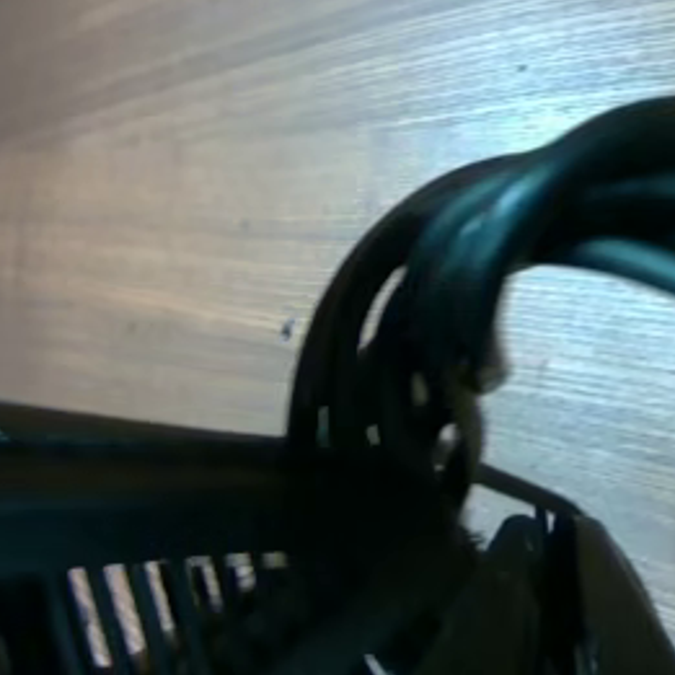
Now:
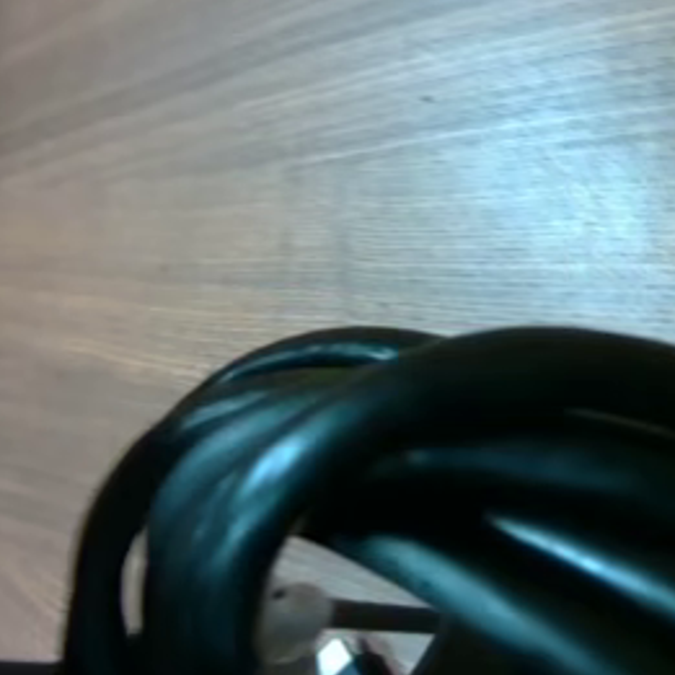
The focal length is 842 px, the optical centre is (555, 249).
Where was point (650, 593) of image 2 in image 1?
moved
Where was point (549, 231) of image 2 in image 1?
hidden
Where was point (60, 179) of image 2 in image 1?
[139, 138]
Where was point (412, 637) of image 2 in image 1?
hidden
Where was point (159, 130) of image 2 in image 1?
[244, 92]
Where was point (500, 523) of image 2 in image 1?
moved
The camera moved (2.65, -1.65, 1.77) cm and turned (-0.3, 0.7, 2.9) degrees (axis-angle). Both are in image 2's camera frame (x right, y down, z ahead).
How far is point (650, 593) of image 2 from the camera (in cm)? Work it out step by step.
In image 1: it moved, so can't triangulate
Depth ~ 6.7 cm
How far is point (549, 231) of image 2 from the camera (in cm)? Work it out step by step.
In image 1: hidden, so can't triangulate
Depth ~ 26.8 cm
